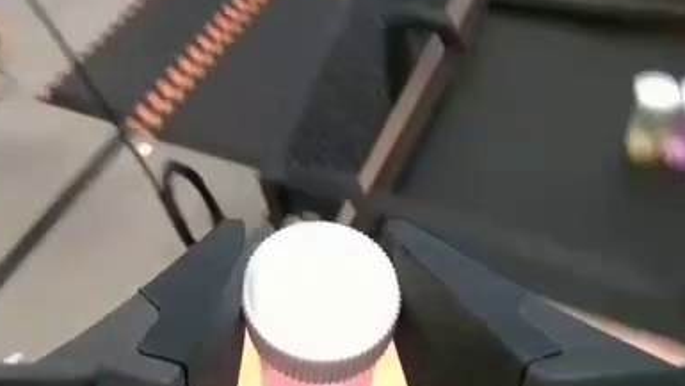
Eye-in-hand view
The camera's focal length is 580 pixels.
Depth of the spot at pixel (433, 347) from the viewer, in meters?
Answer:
Approx. 0.088 m
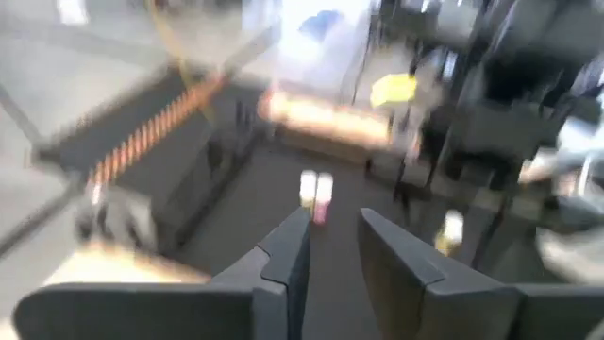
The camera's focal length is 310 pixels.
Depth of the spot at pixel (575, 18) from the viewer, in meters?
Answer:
Approx. 0.208 m
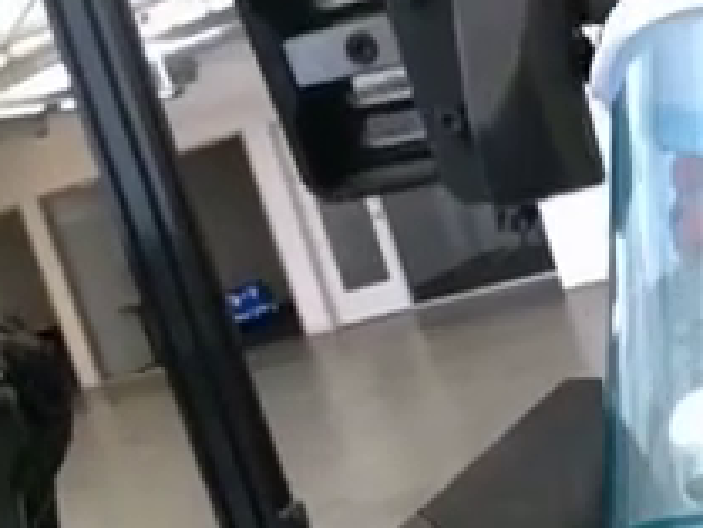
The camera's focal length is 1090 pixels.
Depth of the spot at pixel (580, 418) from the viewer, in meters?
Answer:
Approx. 0.091 m
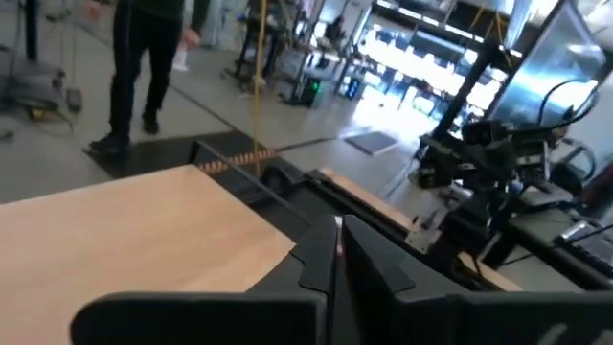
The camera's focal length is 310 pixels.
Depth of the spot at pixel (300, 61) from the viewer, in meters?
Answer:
Approx. 4.801 m
